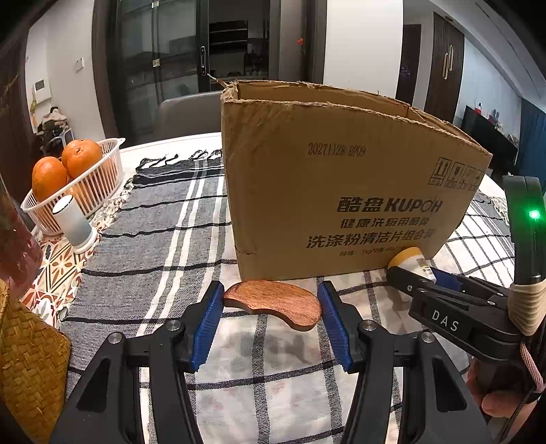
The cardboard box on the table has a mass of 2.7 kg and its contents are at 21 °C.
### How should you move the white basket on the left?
Grip it firmly by the rim and keep it level so that nothing rolls out.

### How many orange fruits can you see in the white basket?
Two.

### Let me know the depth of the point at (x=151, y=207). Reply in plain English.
Maybe 26.7 cm.

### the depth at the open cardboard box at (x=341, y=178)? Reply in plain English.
Roughly 11.3 cm.

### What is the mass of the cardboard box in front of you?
The cardboard box has a mass of 2.7 kg.

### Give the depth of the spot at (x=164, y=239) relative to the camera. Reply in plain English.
It's about 22.2 cm away.

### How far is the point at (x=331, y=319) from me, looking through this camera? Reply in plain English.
9.0 cm or so.

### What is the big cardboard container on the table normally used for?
Packing and shipping goods.

